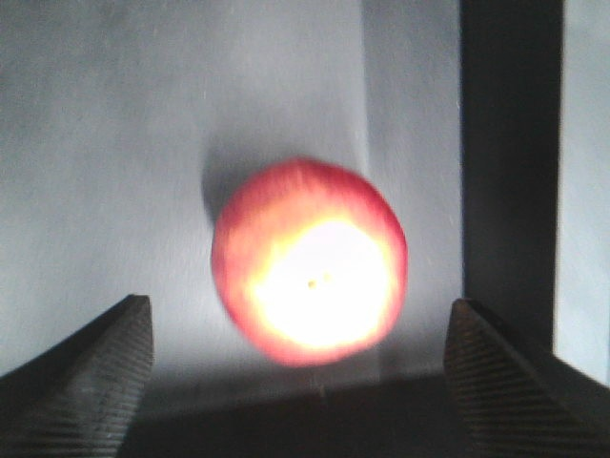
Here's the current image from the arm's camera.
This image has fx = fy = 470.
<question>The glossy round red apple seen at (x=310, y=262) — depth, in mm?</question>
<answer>Approximately 159 mm.</answer>
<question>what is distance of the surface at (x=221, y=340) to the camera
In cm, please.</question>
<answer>Approximately 22.8 cm.</answer>
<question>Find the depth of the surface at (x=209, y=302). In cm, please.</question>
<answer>Close to 22.3 cm.</answer>
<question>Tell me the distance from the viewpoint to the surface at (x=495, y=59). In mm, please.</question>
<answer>It's roughly 202 mm from the lens.</answer>
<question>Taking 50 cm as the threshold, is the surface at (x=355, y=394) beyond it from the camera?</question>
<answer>No.</answer>
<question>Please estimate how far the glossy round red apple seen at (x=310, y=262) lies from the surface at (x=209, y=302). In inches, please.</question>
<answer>Close to 3.3 in.</answer>
